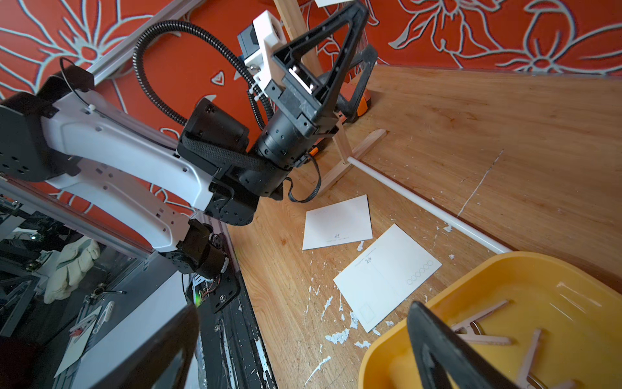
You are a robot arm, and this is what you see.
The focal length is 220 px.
the yellow tray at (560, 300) horizontal side vs hand: right
jaw tips to the yellow tray forward along the gripper's axis: 4 inches
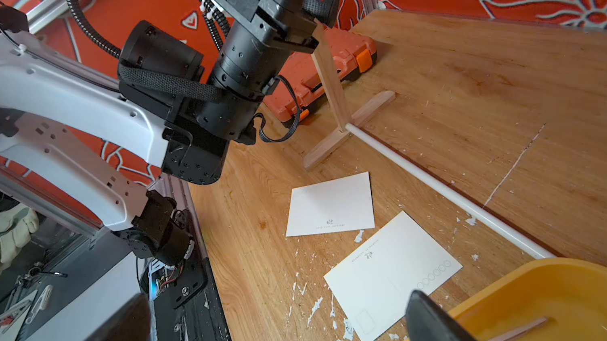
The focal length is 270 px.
the yellow tray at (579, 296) horizontal side vs hand: right
jaw tips to the yellow tray forward along the gripper's axis: 4 inches
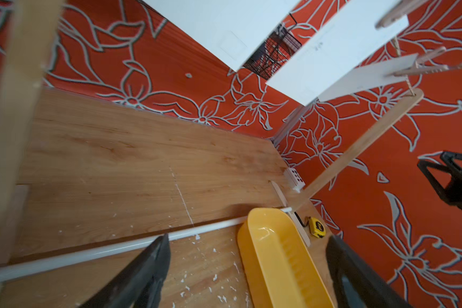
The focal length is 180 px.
the pale clothespin at (404, 6) horizontal side vs hand: right
jaw tips to the pale clothespin at (404, 6) forward along the gripper's axis: 6 inches
